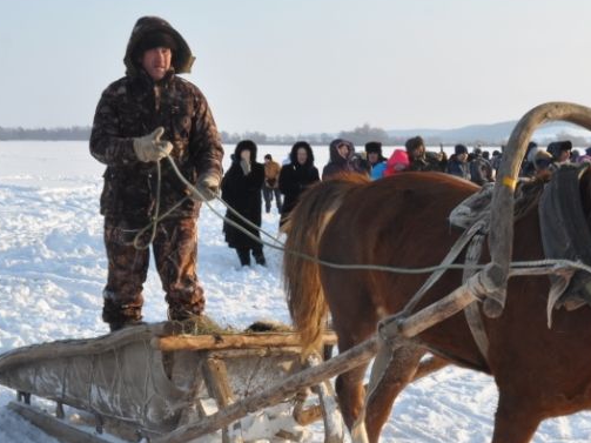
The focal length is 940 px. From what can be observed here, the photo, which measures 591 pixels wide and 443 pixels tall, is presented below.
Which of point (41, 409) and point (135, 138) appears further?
point (41, 409)

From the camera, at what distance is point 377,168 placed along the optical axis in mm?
13942

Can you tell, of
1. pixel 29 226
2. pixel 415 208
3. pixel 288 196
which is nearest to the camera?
pixel 415 208

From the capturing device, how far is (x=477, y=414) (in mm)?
6362

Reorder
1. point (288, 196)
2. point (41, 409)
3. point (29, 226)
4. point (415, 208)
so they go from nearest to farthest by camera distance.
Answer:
1. point (415, 208)
2. point (41, 409)
3. point (288, 196)
4. point (29, 226)

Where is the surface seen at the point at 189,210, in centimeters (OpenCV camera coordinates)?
(-57, -6, 527)

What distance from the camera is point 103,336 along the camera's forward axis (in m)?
5.16

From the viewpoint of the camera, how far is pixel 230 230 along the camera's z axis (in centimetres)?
1375

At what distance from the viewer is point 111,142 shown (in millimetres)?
5005

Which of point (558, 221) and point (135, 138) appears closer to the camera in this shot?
point (558, 221)

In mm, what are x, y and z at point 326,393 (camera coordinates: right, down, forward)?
(165, 917, 5037)

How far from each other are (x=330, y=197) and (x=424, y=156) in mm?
7219

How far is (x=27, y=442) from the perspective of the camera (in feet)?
18.7

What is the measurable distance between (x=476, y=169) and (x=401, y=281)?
997cm

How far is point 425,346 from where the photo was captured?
4364mm

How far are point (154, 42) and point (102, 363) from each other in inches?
69.3

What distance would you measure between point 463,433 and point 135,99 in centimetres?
290

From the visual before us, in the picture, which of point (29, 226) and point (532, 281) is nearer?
point (532, 281)

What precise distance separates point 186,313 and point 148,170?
0.82 meters

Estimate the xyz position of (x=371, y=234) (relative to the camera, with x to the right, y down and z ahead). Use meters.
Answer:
(0.40, 0.07, 4.95)

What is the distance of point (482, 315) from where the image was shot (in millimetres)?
3882

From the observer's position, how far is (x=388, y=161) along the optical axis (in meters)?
13.5

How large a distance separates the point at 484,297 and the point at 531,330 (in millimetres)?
241
